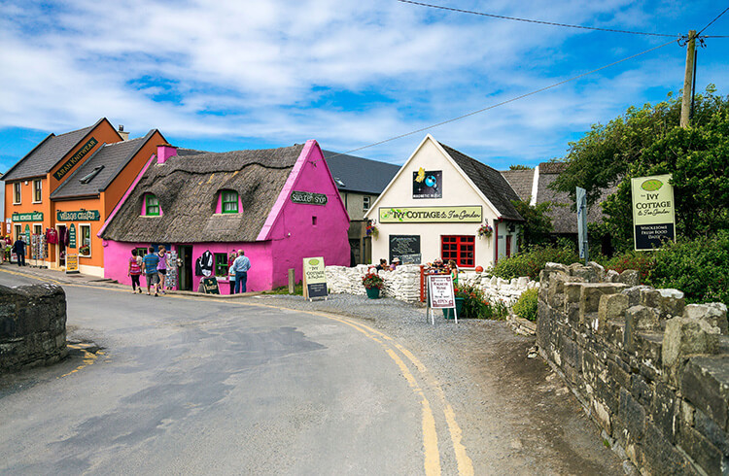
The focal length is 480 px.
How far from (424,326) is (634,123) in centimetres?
1428

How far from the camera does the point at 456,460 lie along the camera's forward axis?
4965 millimetres

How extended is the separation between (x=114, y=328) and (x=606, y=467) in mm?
11735

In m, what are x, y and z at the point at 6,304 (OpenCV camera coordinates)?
(-5.82, 1.08, 7.86)

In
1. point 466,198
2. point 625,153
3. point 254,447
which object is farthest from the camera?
point 466,198

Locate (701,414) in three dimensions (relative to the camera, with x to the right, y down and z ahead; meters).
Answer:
(2.35, 1.23, 3.38)

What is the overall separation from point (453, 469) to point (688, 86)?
17406mm

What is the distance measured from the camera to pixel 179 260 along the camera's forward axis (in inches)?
961

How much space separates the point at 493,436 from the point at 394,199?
2152 centimetres

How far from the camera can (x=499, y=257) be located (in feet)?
78.8

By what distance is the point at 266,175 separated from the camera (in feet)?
81.7

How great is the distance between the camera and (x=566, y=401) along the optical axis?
621cm

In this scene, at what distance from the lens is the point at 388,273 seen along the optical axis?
18469 millimetres

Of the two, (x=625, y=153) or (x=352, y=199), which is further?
(x=352, y=199)

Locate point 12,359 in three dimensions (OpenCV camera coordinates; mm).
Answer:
(-5780, 2001, 7938)

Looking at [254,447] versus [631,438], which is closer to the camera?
[631,438]

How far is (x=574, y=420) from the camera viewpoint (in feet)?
18.7

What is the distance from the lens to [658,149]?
16.2 meters

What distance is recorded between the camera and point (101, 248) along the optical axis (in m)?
29.6

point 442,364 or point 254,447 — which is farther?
point 442,364

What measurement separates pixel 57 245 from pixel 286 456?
1348 inches

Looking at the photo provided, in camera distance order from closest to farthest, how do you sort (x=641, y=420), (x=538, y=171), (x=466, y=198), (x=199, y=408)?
(x=641, y=420)
(x=199, y=408)
(x=466, y=198)
(x=538, y=171)

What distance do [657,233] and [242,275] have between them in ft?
51.0
